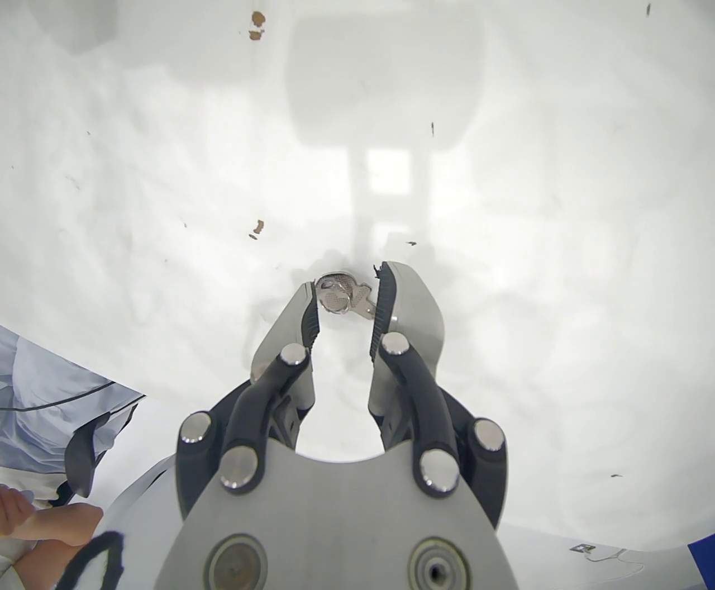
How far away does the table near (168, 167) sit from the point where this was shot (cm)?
13.0
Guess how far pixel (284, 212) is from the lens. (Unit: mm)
131
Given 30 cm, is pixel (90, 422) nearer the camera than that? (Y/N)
N
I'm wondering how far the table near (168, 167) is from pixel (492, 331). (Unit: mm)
187
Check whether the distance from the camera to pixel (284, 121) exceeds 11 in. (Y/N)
N
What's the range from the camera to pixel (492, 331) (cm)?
14.0
